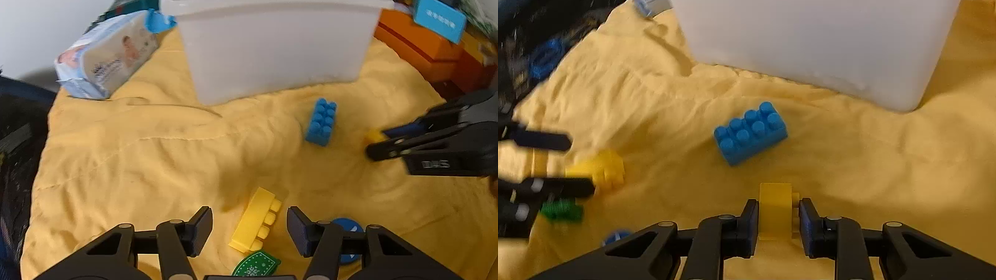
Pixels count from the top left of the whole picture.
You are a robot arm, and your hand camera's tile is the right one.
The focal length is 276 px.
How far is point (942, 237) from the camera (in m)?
0.147
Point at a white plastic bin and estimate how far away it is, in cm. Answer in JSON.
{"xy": [811, 12], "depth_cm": 17.7}
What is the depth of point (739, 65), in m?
0.260
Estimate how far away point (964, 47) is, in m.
0.258
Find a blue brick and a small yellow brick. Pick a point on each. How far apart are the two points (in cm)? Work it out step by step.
Blue brick: pixel (750, 134), depth ~ 19.2 cm
Small yellow brick: pixel (776, 211), depth ~ 13.2 cm
Difference across the image ~ 4.4 cm
Depth difference = 19.2 - 13.2 = 6.0 cm
Distance = sqrt(difference across the image**2 + depth difference**2) = sqrt(4.4**2 + 6.0**2) = 7.4 cm
